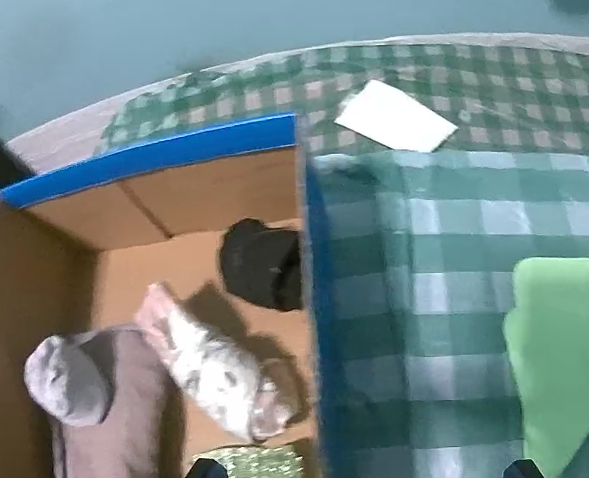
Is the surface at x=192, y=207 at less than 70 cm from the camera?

yes

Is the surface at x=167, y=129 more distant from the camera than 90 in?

no

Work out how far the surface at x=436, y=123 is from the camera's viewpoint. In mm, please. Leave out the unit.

760

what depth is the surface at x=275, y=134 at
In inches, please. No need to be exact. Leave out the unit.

10

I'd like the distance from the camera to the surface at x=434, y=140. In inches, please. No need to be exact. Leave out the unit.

29

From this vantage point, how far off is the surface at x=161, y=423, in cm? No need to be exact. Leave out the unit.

29

